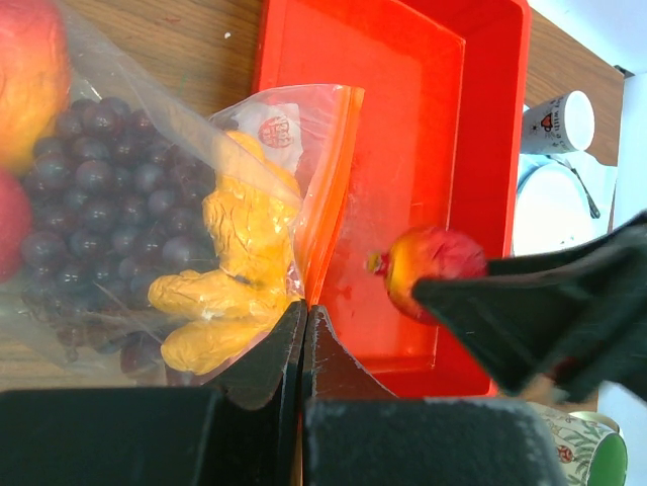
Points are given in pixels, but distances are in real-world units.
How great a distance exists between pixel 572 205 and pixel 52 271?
661mm

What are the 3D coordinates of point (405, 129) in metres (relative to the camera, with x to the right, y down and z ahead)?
(0.083, -0.129, 0.433)

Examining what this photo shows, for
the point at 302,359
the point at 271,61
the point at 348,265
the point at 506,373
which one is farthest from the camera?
the point at 348,265

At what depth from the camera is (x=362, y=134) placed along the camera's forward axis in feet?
1.322

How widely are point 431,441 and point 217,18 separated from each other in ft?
1.232

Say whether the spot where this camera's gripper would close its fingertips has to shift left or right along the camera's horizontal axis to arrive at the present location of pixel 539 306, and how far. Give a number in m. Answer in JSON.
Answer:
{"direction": "right", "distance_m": 0.107}

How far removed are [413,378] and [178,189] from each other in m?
0.311

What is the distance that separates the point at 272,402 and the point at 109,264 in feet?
0.713

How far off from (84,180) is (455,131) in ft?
1.299

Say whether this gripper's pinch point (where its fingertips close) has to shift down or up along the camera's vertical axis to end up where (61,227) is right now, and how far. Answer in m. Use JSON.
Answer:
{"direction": "up", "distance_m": 0.036}

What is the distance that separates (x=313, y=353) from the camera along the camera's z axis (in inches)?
3.71

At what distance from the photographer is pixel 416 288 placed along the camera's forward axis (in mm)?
223

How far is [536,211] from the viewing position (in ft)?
1.821

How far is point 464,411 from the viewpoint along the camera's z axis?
3.3 centimetres

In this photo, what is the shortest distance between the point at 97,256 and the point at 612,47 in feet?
2.668

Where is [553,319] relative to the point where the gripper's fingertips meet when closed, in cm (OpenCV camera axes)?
(11.1, 0.9, 3.2)

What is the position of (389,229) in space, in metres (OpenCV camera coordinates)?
(0.064, -0.018, 0.426)

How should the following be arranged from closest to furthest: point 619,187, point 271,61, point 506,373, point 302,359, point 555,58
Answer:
1. point 302,359
2. point 506,373
3. point 271,61
4. point 555,58
5. point 619,187

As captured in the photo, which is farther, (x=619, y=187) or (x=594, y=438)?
(x=619, y=187)

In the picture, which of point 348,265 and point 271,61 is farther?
point 348,265

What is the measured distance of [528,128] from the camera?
0.486m

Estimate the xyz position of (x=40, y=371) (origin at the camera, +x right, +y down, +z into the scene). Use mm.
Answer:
(-201, 86, 270)

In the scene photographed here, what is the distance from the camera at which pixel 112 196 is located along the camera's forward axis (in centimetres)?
24.3

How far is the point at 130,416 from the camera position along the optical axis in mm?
32

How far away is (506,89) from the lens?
1.407ft

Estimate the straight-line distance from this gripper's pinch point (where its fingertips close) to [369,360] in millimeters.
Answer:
289

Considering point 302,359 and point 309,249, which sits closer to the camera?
point 302,359
